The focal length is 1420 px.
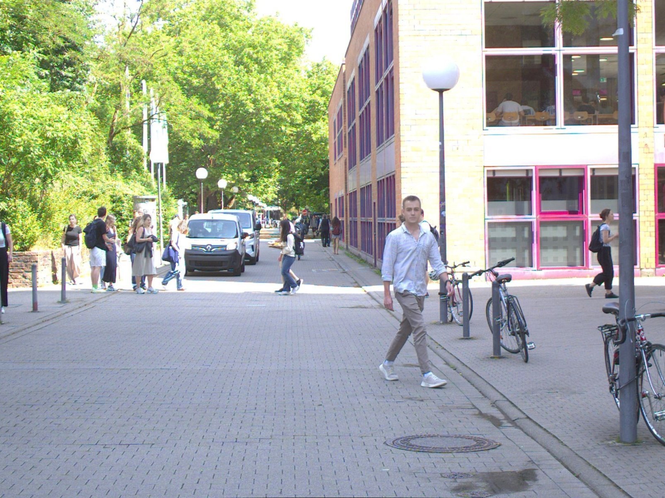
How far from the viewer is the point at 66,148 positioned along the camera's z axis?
33.2 metres

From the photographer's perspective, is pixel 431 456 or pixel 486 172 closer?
pixel 431 456

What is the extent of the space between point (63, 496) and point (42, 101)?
26.4 meters

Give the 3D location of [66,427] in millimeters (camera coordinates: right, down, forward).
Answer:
(-2046, 1362, 10953)

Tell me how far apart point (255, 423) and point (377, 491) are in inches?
114

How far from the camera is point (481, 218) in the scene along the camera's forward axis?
112ft

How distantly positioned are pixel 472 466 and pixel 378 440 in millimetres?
1269

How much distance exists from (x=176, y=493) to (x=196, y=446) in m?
1.85

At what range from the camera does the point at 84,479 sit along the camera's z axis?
8.65m

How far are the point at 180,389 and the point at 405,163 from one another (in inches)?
946

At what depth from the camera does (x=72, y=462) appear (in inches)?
367

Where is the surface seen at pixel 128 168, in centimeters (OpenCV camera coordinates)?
(-1008, -395, 7029)

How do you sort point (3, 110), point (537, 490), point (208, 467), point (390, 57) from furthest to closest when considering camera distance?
point (390, 57), point (3, 110), point (208, 467), point (537, 490)

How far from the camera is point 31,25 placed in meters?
42.7

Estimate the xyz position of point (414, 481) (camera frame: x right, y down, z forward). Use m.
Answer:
(0.50, 1.40, 8.65)

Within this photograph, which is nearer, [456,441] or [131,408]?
[456,441]

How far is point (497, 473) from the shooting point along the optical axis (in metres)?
9.04

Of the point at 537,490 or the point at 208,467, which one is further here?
the point at 208,467

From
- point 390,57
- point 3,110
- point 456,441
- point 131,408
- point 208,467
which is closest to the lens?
point 208,467

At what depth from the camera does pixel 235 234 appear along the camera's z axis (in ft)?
138

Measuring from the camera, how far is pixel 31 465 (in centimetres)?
914

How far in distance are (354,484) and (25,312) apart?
17135mm

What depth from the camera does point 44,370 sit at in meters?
15.3
